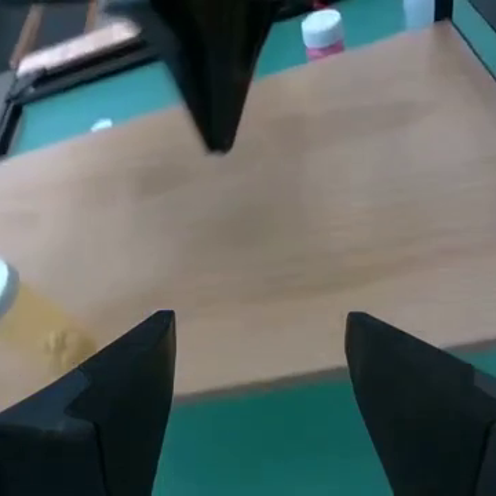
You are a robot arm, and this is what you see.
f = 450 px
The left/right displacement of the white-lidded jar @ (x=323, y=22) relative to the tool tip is 8.7 centimeters right.
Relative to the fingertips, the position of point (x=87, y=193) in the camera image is higher.
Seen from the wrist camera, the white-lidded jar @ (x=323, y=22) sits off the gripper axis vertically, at 11.8 centimeters up.
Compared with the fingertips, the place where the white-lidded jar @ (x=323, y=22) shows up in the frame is higher.
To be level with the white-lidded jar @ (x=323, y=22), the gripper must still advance 38.4 centimeters.
